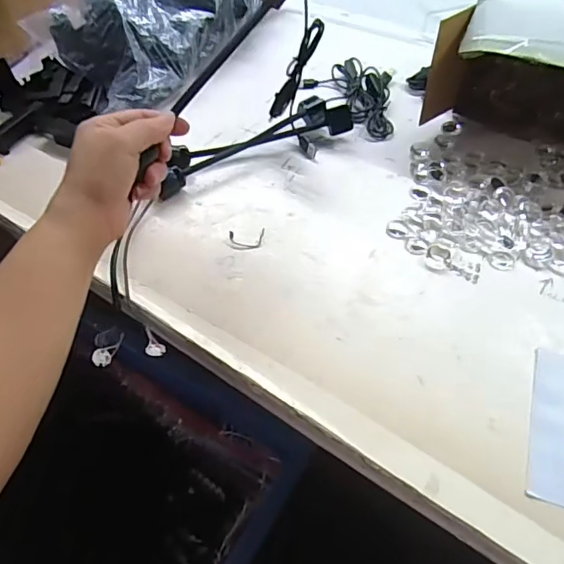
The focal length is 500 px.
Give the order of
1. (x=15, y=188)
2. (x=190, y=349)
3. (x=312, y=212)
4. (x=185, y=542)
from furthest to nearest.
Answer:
(x=185, y=542) → (x=15, y=188) → (x=312, y=212) → (x=190, y=349)

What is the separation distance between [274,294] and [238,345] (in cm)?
6.1

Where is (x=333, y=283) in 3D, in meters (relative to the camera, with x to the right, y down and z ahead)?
(0.046, 0.001, 0.443)

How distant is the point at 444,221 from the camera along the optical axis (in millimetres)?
471

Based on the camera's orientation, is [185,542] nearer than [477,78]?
No

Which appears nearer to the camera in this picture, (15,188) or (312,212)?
(312,212)

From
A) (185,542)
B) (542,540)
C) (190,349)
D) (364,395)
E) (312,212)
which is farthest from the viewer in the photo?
(185,542)

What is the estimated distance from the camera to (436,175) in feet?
1.705

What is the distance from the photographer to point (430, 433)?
356mm

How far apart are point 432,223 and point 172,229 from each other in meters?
0.252

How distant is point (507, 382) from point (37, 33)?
709 mm

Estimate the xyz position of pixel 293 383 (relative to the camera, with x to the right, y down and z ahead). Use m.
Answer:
(0.009, 0.079, 0.386)

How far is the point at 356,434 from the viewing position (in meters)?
0.358

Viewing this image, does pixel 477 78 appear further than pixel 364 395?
Yes

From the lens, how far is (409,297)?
42.7cm

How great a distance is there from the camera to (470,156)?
0.527 m

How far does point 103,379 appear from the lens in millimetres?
858

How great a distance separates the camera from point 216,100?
2.105 ft

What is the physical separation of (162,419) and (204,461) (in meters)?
0.308

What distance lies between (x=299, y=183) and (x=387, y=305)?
18.2 centimetres

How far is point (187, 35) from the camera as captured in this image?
25.23 inches

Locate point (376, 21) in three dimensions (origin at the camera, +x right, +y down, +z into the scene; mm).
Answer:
(144, -398, 758)

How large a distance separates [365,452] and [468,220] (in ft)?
0.801
